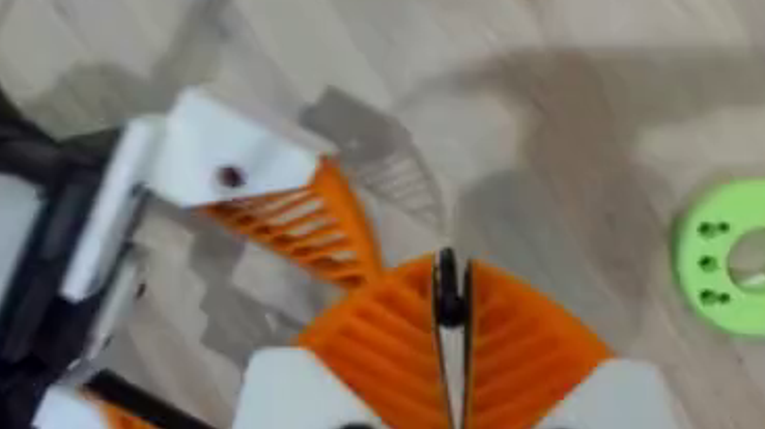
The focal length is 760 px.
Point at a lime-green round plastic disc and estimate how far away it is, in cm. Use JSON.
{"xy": [759, 303], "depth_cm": 42.2}
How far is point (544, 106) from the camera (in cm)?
43.0
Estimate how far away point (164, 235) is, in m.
0.47
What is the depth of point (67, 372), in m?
0.30
